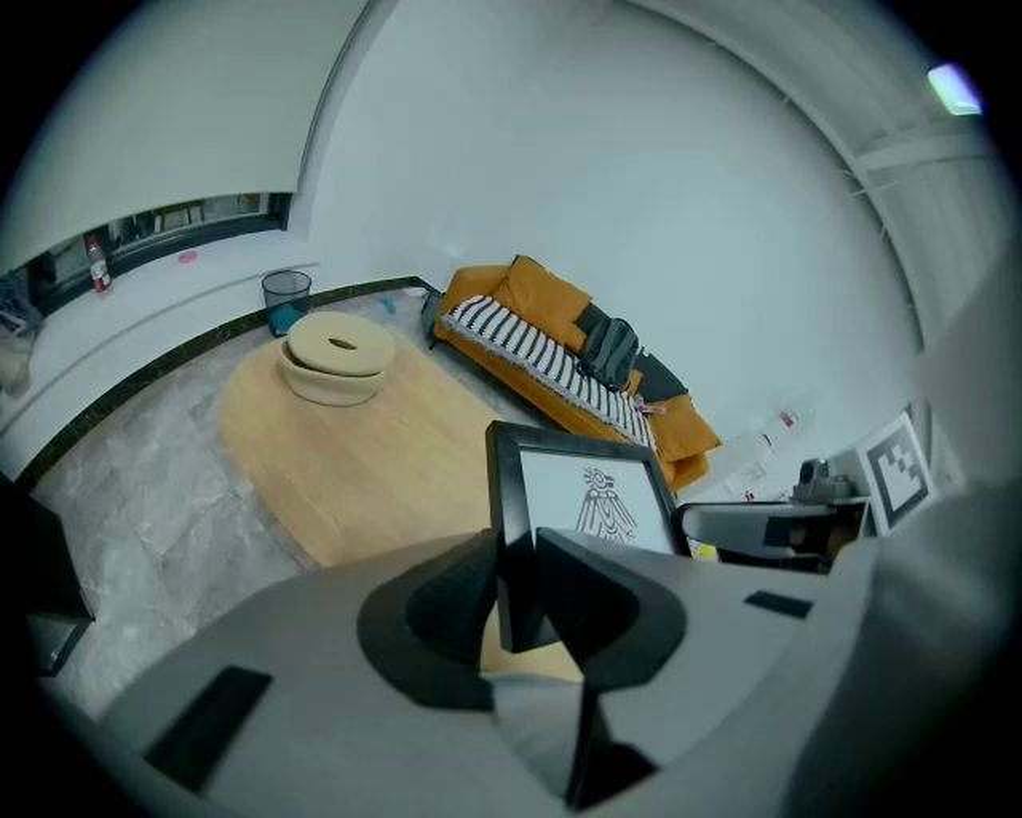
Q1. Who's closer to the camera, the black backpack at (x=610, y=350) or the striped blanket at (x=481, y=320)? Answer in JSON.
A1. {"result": "striped blanket"}

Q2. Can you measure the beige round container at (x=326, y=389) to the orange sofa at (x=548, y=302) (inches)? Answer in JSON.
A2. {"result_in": 49.1}

